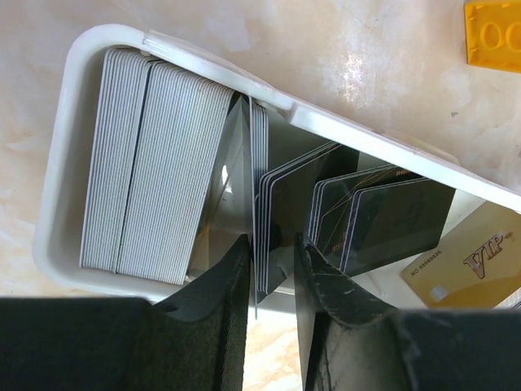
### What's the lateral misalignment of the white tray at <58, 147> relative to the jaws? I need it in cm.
6.9 centimetres left

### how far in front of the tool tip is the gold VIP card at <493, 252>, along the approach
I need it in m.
0.029 metres

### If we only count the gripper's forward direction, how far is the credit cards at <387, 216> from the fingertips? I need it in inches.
1.2 inches

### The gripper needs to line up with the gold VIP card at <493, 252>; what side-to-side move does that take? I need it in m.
0.134 metres right

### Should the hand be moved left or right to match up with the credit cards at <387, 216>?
right

